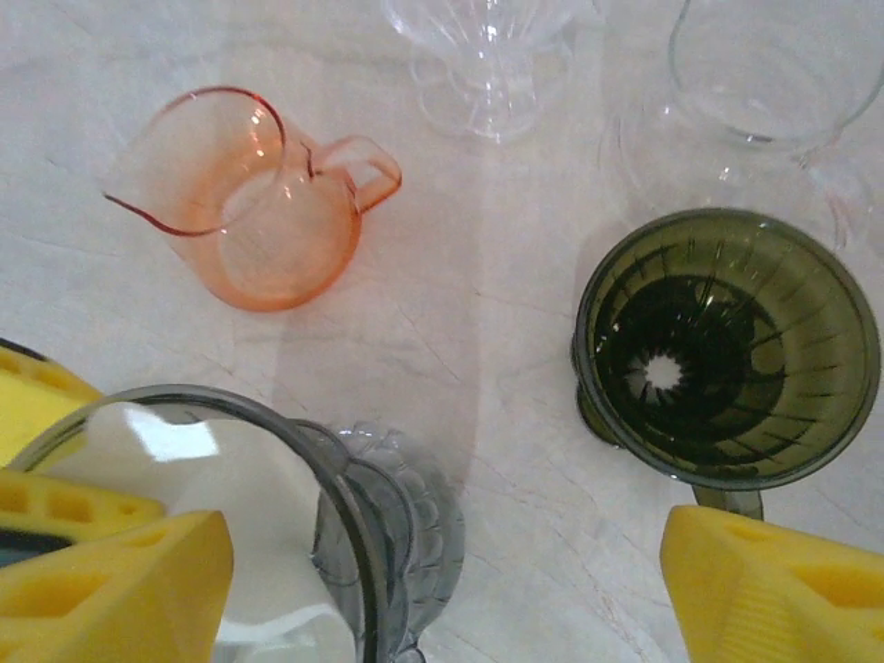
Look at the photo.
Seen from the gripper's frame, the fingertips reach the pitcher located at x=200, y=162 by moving 136 mm left, 24 mm up and 250 mm forward.
